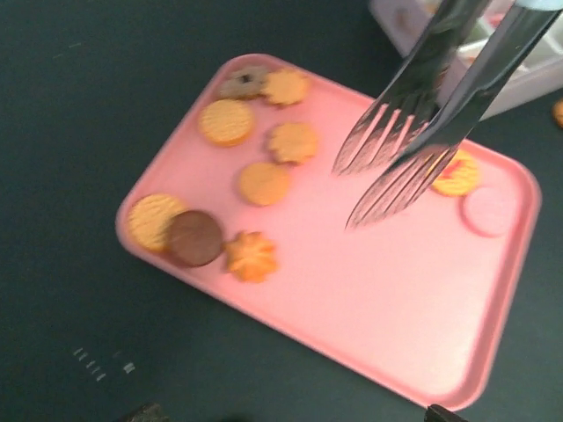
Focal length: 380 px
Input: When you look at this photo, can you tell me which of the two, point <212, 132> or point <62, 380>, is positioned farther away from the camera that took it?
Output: point <212, 132>
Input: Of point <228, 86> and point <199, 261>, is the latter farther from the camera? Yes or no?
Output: no
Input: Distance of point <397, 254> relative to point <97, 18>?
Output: 0.387 m
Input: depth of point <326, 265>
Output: 0.306 m
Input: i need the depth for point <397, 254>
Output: 0.308 m
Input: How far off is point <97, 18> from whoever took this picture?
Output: 0.408 m
